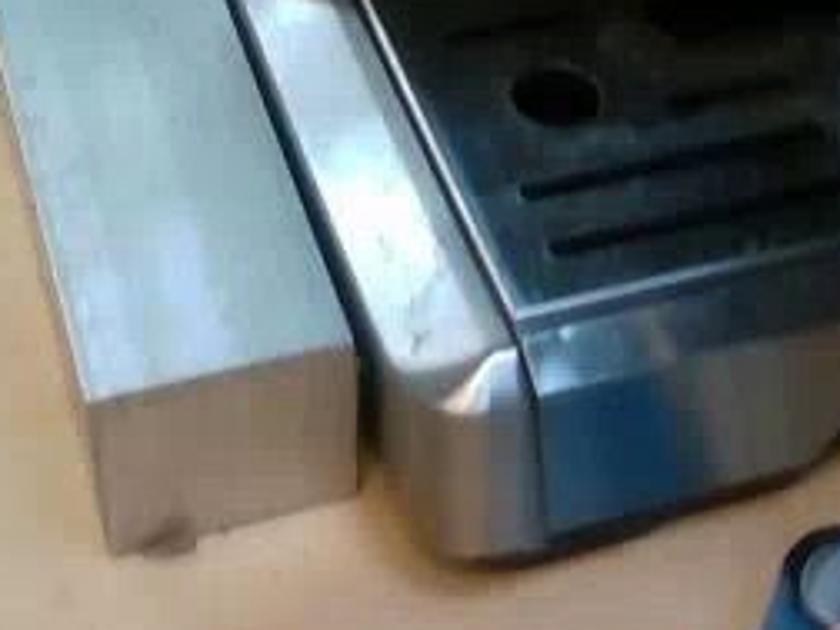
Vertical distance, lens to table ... 0.346 meters.
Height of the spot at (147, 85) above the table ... 0.051 meters.
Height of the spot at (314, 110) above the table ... 0.052 meters.
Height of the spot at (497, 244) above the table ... 0.058 meters.
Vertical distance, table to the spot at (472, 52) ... 0.057 meters.
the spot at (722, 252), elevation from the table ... 0.057 meters.
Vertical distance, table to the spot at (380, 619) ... 0.000 meters.
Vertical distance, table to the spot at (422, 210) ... 0.055 meters.
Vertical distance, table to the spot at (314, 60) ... 0.053 meters.
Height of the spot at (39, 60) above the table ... 0.051 meters.
